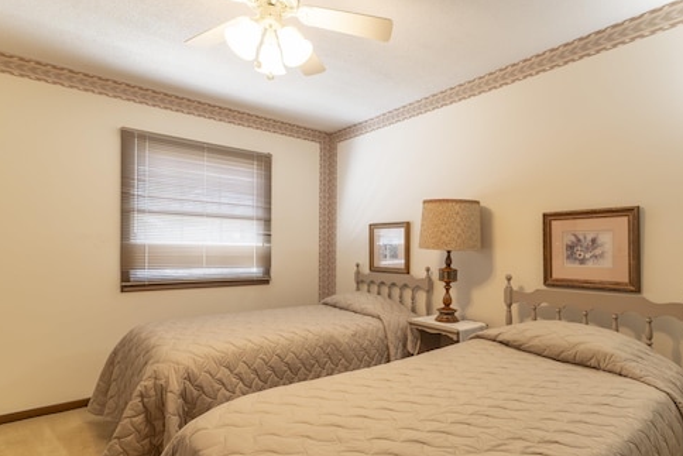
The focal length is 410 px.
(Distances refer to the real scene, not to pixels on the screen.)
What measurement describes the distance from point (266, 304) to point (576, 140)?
2.92 metres

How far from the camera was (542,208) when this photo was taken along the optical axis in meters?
2.52

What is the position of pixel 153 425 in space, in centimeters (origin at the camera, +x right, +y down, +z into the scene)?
(-87, 93, 196)

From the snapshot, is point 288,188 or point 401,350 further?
point 288,188

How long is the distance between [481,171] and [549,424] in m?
2.02

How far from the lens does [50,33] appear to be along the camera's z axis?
2.63 metres

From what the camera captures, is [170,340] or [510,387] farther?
[170,340]

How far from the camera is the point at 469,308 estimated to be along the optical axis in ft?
9.65

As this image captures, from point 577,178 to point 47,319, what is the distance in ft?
12.0

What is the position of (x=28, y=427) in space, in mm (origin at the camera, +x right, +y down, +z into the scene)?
(-2041, 1316, 2824)

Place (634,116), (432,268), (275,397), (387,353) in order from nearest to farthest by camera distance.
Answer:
(275,397) < (634,116) < (387,353) < (432,268)

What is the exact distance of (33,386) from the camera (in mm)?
2988

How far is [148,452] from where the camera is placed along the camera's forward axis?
193 cm

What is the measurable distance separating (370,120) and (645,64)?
89.7 inches

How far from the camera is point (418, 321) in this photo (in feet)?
9.36

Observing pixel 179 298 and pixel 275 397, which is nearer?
pixel 275 397

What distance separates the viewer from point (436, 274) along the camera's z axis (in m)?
3.22

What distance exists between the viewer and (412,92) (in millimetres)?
3254

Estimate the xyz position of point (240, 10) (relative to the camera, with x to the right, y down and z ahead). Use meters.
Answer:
(-0.52, -1.14, 2.30)

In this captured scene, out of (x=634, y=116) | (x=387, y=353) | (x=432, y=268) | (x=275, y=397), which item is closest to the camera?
(x=275, y=397)

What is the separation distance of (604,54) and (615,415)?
1.98 m

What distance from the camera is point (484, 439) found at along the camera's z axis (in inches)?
43.5

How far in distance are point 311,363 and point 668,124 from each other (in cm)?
230
